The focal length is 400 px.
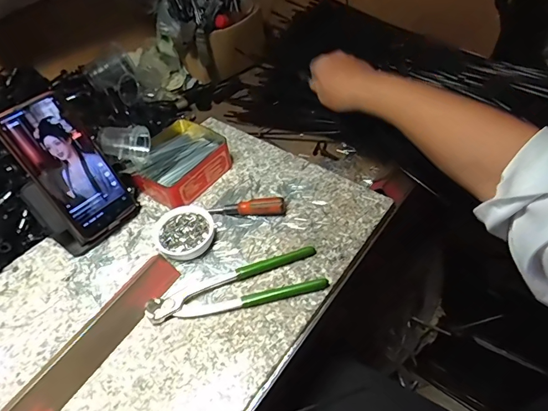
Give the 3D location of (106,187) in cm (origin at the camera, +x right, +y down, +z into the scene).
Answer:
(-21.0, -2.3, 51.8)

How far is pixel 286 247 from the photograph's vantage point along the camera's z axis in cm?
50.2

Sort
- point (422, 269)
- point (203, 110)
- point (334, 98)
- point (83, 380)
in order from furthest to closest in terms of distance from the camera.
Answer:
point (422, 269) → point (203, 110) → point (334, 98) → point (83, 380)

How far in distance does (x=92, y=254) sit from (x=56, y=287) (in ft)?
0.18

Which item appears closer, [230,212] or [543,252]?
[543,252]

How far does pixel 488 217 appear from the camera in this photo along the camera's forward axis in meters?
0.34

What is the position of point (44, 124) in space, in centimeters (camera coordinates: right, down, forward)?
(-25.7, -9.1, 46.7)

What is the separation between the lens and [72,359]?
41.3cm

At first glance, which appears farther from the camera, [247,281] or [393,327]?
[393,327]

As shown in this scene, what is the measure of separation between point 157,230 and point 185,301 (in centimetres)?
10.8

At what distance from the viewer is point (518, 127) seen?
13.03 inches

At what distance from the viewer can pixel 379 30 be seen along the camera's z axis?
627 mm

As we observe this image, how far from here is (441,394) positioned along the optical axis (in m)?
1.07

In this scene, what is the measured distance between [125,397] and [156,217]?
0.763ft

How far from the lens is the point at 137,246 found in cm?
52.6

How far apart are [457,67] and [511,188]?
0.36 metres

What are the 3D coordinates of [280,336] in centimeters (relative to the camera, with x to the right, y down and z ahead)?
(0.7, 14.1, 42.5)

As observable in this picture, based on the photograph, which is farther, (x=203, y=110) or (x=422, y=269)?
(x=422, y=269)

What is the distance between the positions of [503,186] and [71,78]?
0.69 meters

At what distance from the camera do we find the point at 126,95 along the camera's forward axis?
27.79 inches

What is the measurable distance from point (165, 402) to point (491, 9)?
677mm

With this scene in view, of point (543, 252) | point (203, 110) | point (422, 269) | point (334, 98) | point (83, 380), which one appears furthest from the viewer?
point (422, 269)

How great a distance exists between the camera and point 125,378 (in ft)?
1.36
